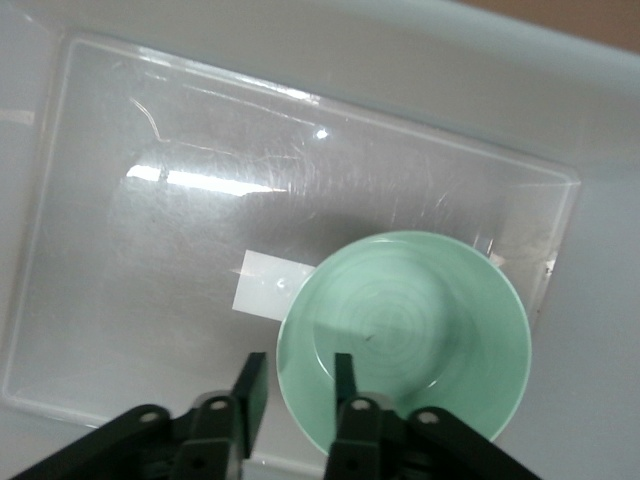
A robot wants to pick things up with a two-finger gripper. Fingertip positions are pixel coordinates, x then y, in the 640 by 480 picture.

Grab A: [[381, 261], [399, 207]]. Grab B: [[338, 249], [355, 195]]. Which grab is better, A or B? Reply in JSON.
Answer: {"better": "A", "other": "slips"}

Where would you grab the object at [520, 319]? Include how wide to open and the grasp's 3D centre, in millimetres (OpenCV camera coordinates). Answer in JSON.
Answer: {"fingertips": [[448, 291], [498, 256]], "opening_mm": 33, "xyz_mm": [81, 16, 208]}

